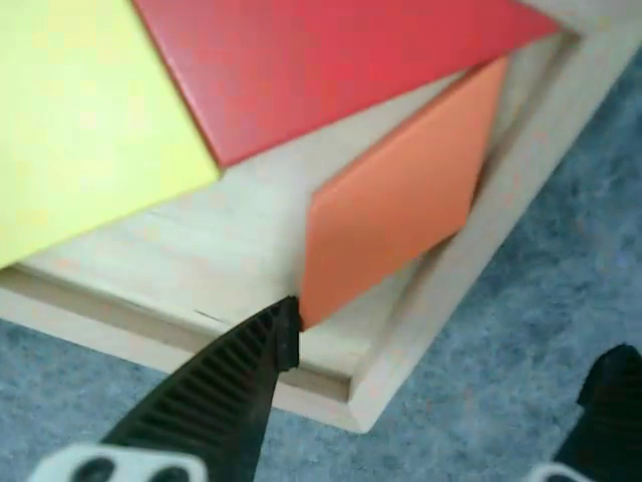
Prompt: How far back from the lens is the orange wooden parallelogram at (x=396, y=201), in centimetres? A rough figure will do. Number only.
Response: 10

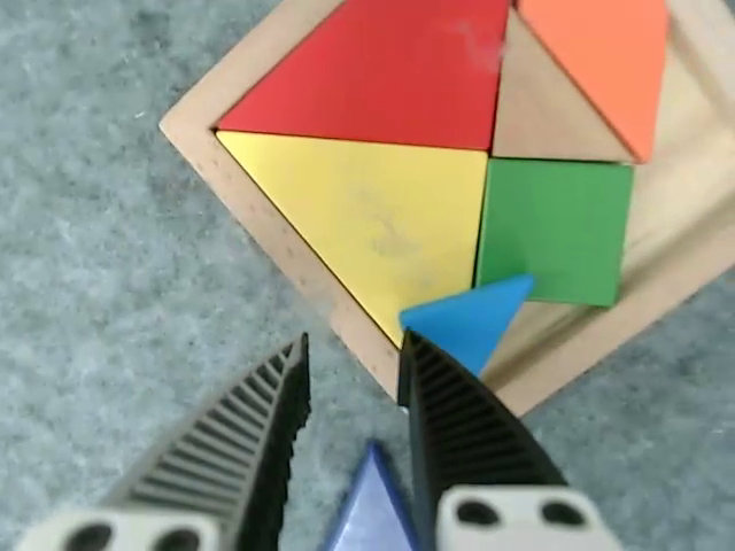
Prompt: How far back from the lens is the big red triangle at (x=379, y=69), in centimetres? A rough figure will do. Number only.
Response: 13

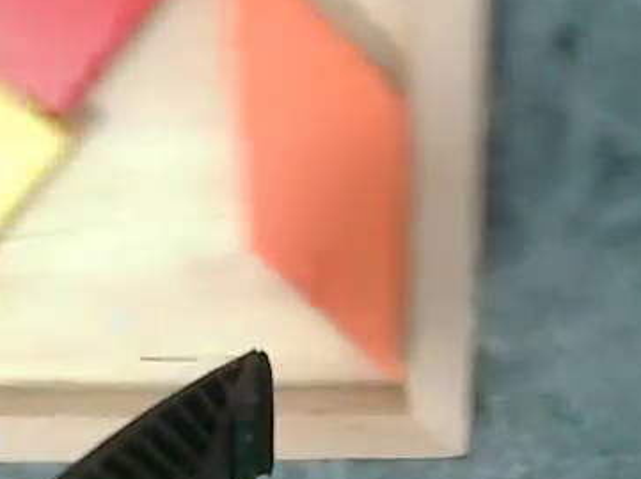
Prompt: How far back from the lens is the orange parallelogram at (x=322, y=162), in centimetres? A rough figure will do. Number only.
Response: 13

